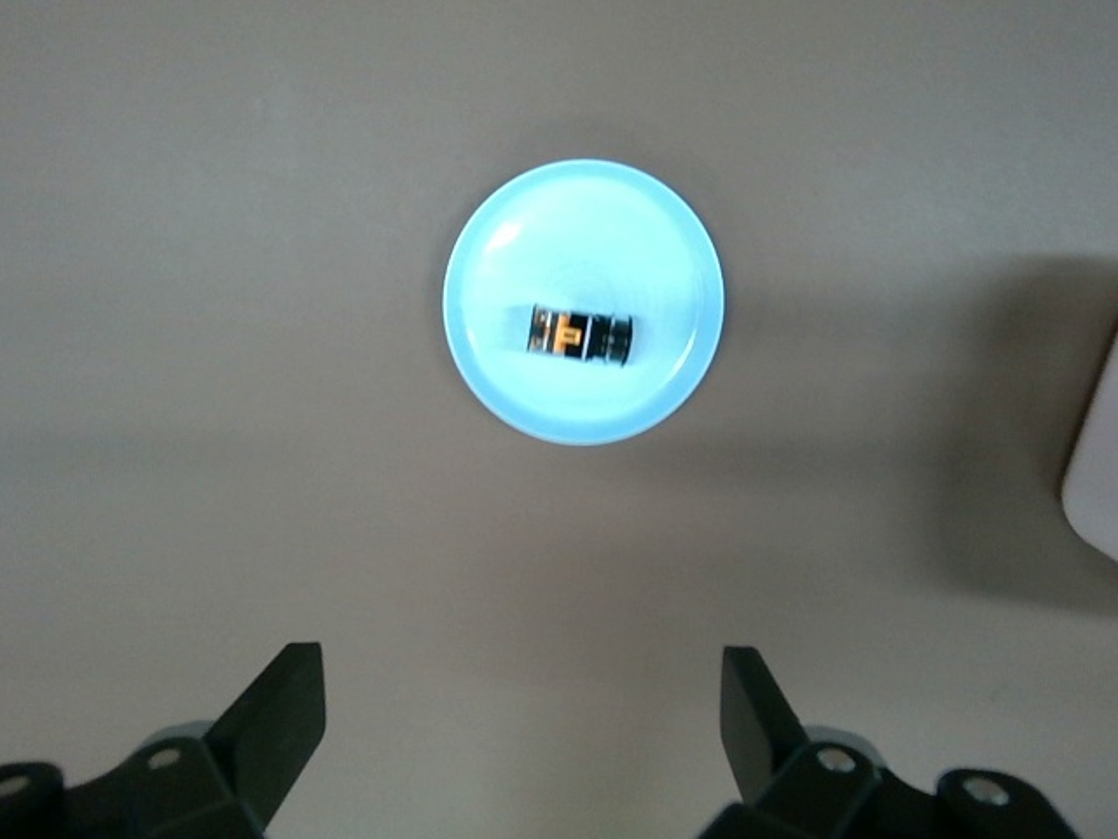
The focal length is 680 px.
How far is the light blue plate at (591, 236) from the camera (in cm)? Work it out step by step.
True size ~ 18.6 cm
Edge pixels: (583, 161), (583, 443)
Apparent size = 443 - 161 = 282 px
Distance = focal length * true size / apparent size = 680 * 18.6 / 282 = 44.9 cm
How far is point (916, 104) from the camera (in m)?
0.43
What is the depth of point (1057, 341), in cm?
47.2
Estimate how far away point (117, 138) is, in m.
0.44
